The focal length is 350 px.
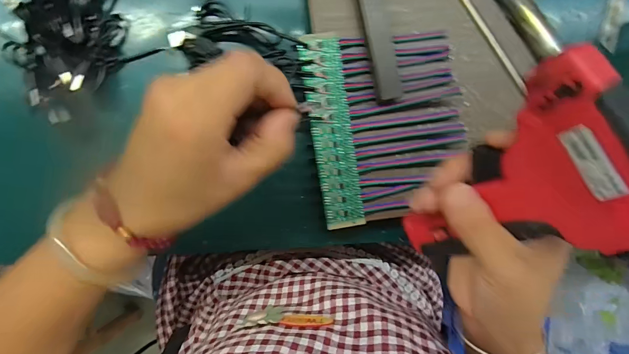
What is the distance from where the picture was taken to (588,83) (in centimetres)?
14.8

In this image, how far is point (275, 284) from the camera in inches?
12.81

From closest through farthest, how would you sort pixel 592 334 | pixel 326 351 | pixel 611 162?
pixel 611 162
pixel 326 351
pixel 592 334

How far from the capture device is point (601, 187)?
6.15 inches

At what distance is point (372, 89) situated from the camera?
0.993 feet

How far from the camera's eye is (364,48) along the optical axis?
0.299 meters

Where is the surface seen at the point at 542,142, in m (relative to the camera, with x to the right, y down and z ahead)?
(0.109, -0.017, 0.168)

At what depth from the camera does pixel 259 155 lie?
19.0cm

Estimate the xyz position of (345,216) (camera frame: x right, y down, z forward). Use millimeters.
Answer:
(27, 35, 306)

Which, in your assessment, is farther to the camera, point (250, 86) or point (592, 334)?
point (592, 334)

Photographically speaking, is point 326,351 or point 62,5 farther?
point 62,5

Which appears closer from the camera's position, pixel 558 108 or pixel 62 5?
pixel 558 108

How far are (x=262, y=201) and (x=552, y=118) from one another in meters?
0.237

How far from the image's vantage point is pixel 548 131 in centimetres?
16.4

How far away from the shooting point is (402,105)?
304mm

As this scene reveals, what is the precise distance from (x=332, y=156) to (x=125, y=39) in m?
0.214

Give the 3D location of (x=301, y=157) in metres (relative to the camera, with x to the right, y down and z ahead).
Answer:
(-0.013, -0.018, 0.326)

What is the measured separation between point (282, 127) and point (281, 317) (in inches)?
6.23

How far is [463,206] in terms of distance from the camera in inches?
7.91

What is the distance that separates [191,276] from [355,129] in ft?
0.900

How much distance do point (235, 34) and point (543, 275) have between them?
30.5 cm

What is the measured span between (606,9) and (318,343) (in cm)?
41.9

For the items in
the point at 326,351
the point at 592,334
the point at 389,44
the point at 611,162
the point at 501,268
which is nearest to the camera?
the point at 611,162
